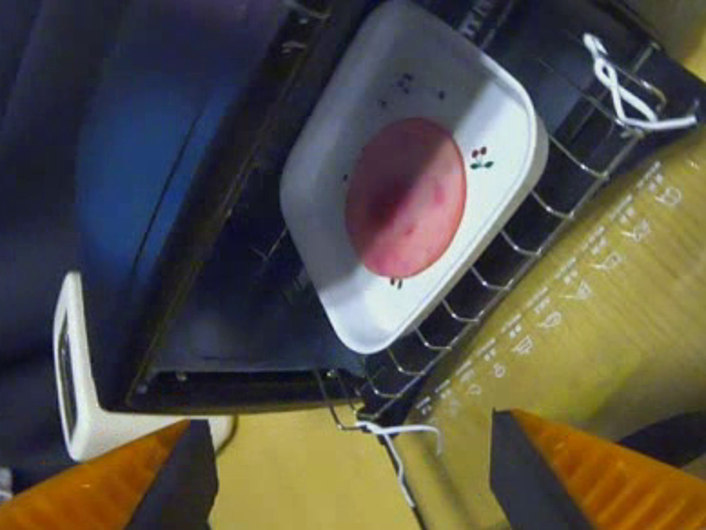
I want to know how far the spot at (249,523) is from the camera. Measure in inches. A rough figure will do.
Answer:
Depth: 22 in.
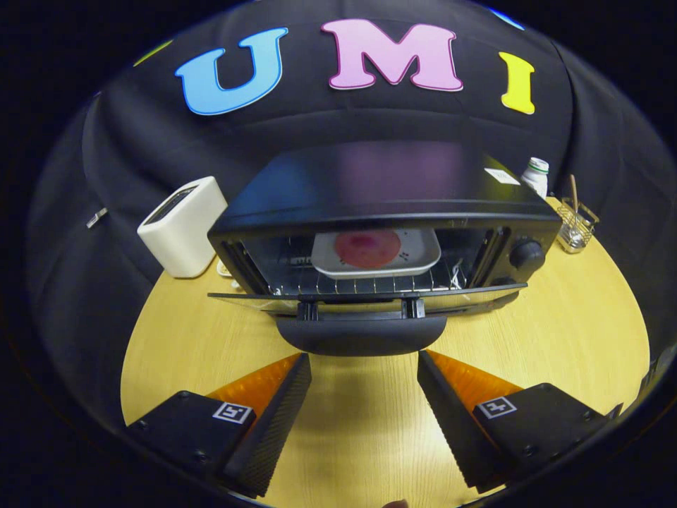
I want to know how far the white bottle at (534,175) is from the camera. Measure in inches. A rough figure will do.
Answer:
Depth: 11 in.
